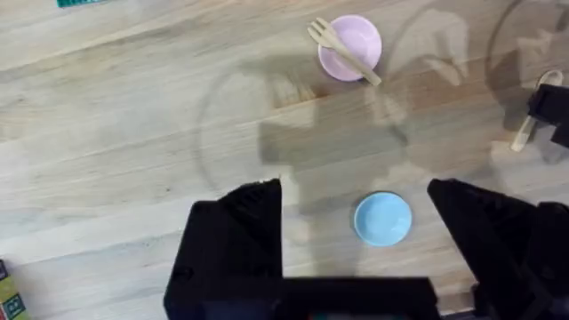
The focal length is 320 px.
What's the straight distance from the light blue plate located at [383, 218] over to the wooden fork located at [345, 52] (centimetres)? Return JSON.
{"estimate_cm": 23.2}
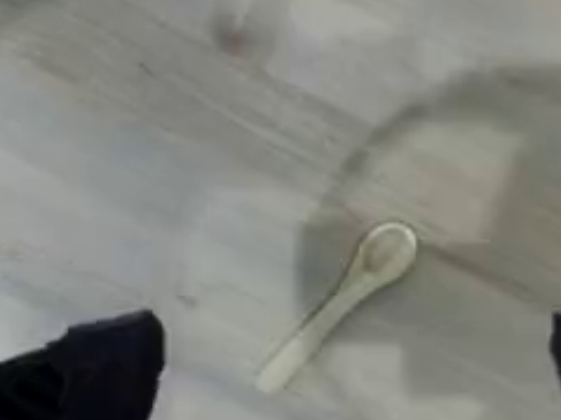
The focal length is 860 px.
What's the straight distance from the spot at pixel [482, 202] over to the spoon located at [341, 303] (centimetres)? Return JSON.
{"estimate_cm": 8.5}
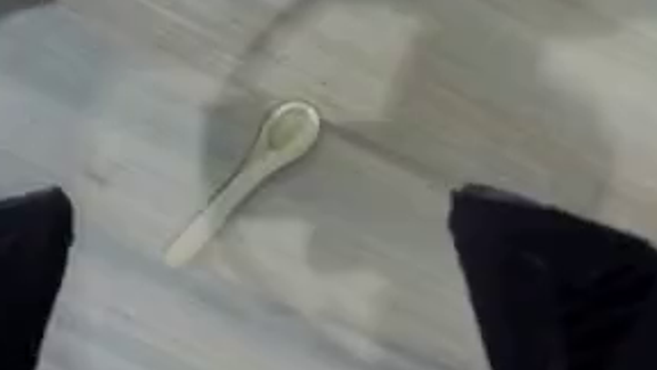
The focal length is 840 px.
What's the straight distance from the spoon located at [249, 177] over to the spot at pixel [315, 355] (centimetres)? Return JSON.
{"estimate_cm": 10.3}
